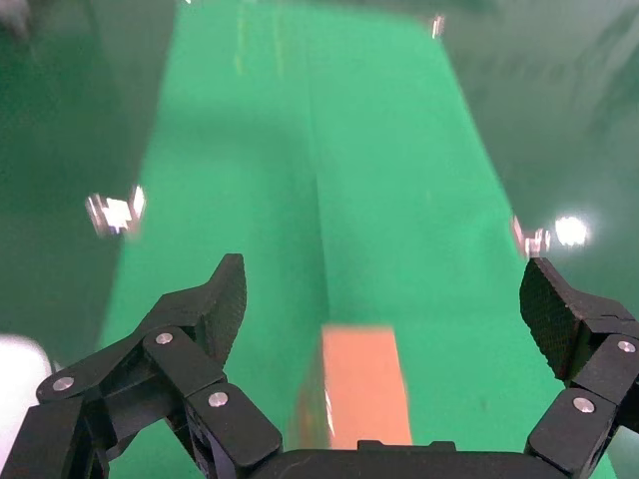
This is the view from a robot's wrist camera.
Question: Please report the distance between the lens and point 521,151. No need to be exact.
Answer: Approximately 838 millimeters.

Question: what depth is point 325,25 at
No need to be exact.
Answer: Approximately 1077 millimeters.

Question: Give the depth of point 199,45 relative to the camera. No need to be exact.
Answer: Approximately 983 millimeters.

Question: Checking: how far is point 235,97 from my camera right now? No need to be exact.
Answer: Approximately 885 millimeters.

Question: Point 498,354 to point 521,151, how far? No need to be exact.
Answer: Approximately 456 millimeters.

